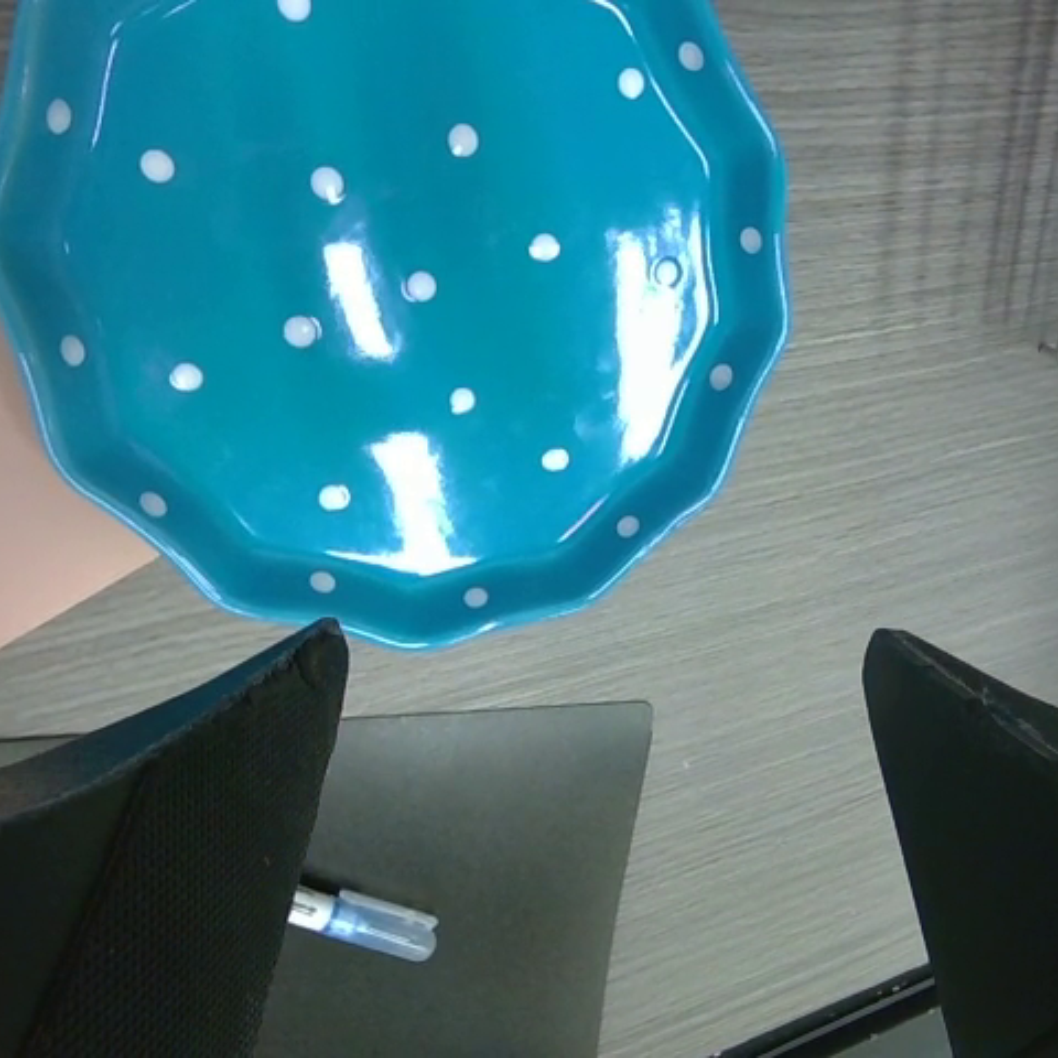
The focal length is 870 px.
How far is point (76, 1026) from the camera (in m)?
0.074
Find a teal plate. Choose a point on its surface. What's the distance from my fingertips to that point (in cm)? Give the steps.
Where the fingertips would meet: pixel (613, 640), depth ≈ 14.9 cm
Teal plate: pixel (393, 296), depth ≈ 22.6 cm
Forward = object depth - fingertip depth = 22.6 - 14.9 = 7.7 cm
Right of the fingertips ≈ -5.9 cm
Down from the fingertips ≈ -8.0 cm
Total distance = √(forward² + right² + down²) = √(7.7² + (-5.9)² + (-8.0)²) = 12.6 cm
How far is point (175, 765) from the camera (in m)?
0.090
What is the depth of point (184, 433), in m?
0.216
